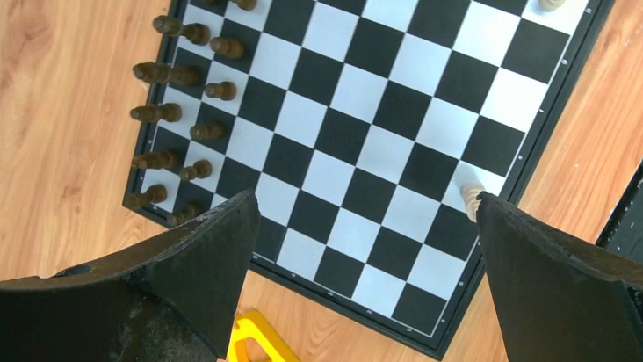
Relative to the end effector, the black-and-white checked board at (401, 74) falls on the right.
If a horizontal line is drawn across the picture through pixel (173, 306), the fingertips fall above it.
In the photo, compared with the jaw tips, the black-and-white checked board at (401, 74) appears higher.
